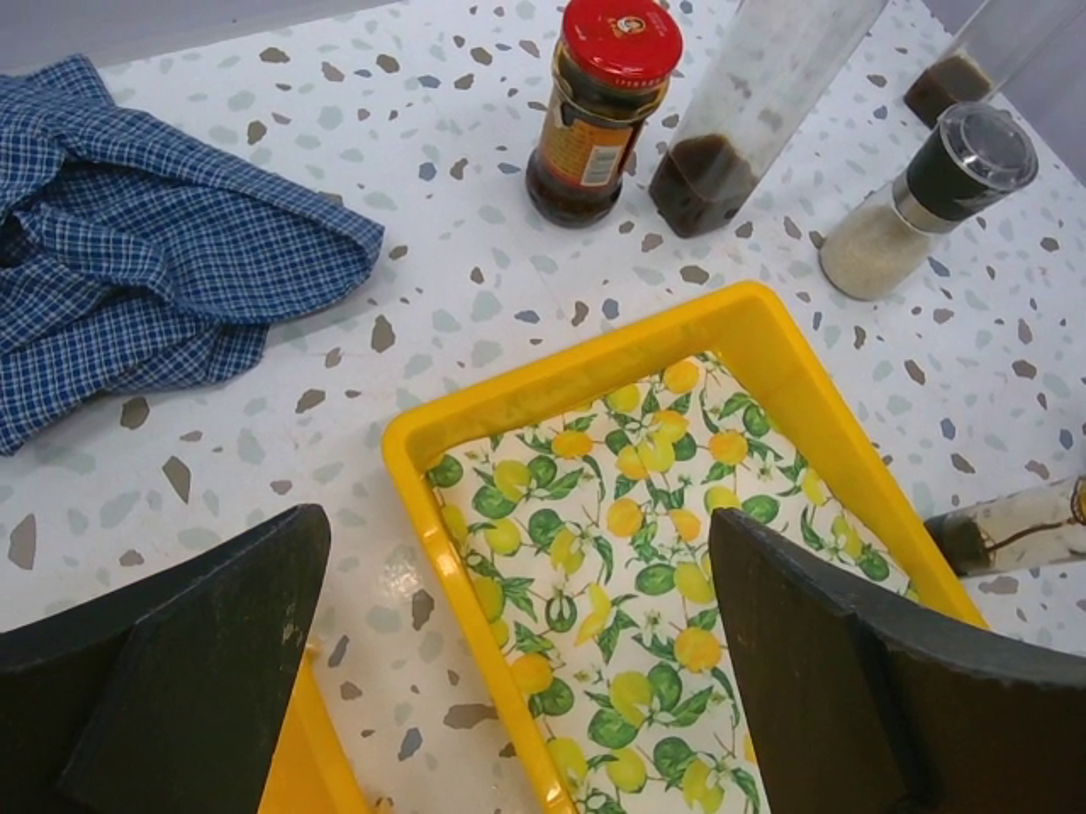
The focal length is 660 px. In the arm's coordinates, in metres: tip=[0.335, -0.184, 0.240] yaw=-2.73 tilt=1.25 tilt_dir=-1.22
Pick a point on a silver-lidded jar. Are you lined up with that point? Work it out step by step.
Silver-lidded jar: at (978, 156)
Going straight down, the gripper lands at: (470, 606)
Gap right in the picture ≈ 0.269 m
Gap up in the picture ≈ 0.239 m
Picture right, in the arm's axes = (cos(yaw), sin(yaw)) = (cos(-2.73), sin(-2.73)) = (-0.916, -0.400)
Picture up, in the arm's axes = (-sin(yaw), cos(yaw)) = (0.400, -0.916)
Move = gap right × picture right + gap up × picture up = 0.269 × (-0.916, -0.400) + 0.239 × (0.400, -0.916) = (-0.151, -0.327) m
Goal = tip + move = (0.335, -0.184) + (-0.151, -0.327) = (0.184, -0.511) m
Distance to move = √((-0.151)² + (-0.327)²) = 0.360 m
Lined up (within 0.02 m)? 0.360 ≥ 0.02, so no
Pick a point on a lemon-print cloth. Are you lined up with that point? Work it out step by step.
Lemon-print cloth: at (574, 512)
Going straight down, the gripper lands at: (470, 606)
Gap right in the picture ≈ 0.057 m
Gap up in the picture ≈ 0.055 m
Picture right, in the arm's axes = (cos(yaw), sin(yaw)) = (cos(-2.73), sin(-2.73)) = (-0.916, -0.400)
Picture up, in the arm's axes = (-sin(yaw), cos(yaw)) = (0.400, -0.916)
Move = gap right × picture right + gap up × picture up = 0.057 × (-0.916, -0.400) + 0.055 × (0.400, -0.916) = (-0.030, -0.073) m
Goal = tip + move = (0.335, -0.184) + (-0.030, -0.073) = (0.305, -0.257) m
Distance to move = √((-0.030)² + (-0.073)²) = 0.079 m
Lined up (within 0.02 m)? 0.079 ≥ 0.02, so no
